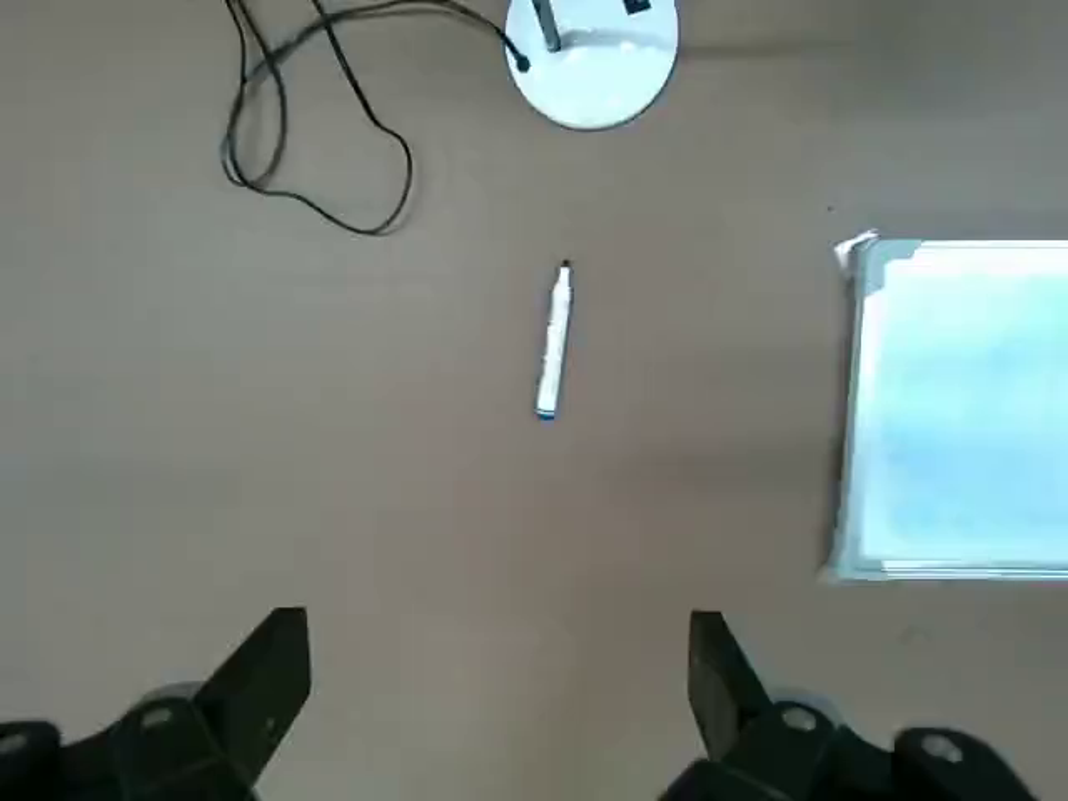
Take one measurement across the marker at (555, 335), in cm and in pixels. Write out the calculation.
Actual span ~ 13.7 cm
Endpoints: (544, 420), (566, 261)
Span in the image = sqrt((566 - 544)**2 + (420 - 261)**2) = 161 px
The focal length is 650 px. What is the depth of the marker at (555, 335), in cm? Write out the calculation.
Depth = focal length * actual span / span in the image = 650 * 13.7 / 161 = 55.3 cm
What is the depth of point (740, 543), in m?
0.585
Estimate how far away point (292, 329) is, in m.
0.572
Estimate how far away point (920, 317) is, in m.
0.540
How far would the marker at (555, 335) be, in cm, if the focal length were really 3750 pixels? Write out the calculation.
Depth = focal length * actual span / span in the image = 3750 * 13.7 / 161 = 319.1 cm
